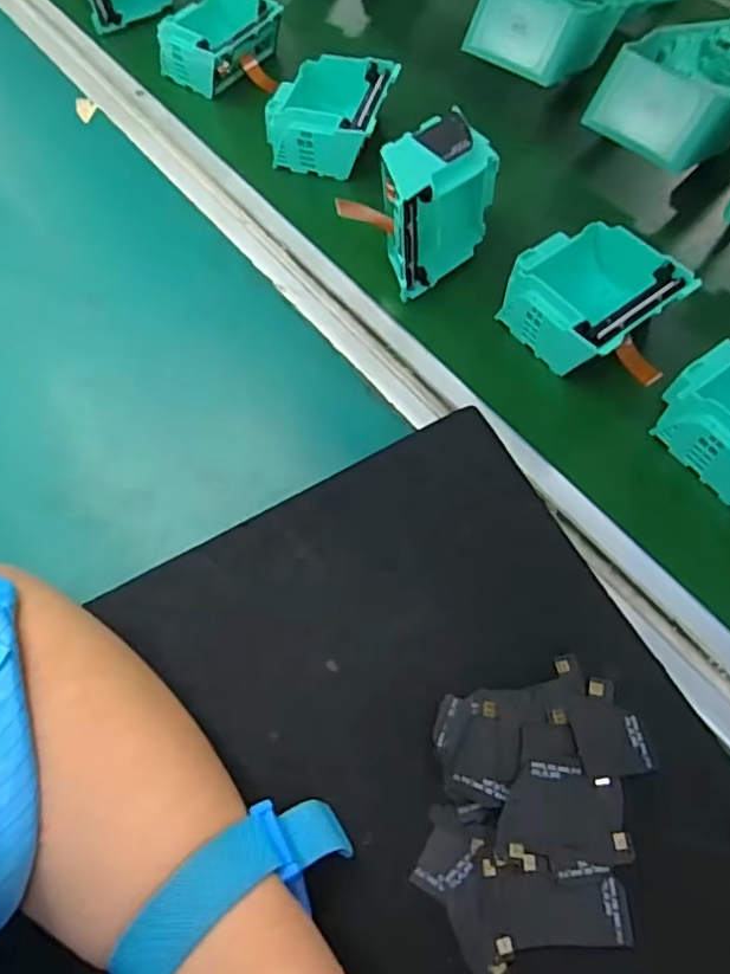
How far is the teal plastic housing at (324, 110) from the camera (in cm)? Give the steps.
Endpoints: (273, 167), (400, 65)
True span: about 11.0 cm
Apparent span = sqrt((400 - 273)^2 + (167 - 65)^2) = 163 px
Focal length: about 660 px
Distance = focal length * true span / apparent span = 660 * 11.0 / 163 = 44.5 cm
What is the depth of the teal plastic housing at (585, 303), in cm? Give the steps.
Endpoints: (501, 304), (660, 375)
True span: about 9.3 cm
Apparent span = sqrt((660 - 501)^2 + (375 - 304)^2) = 174 px
Distance = focal length * true span / apparent span = 660 * 9.3 / 174 = 35.3 cm
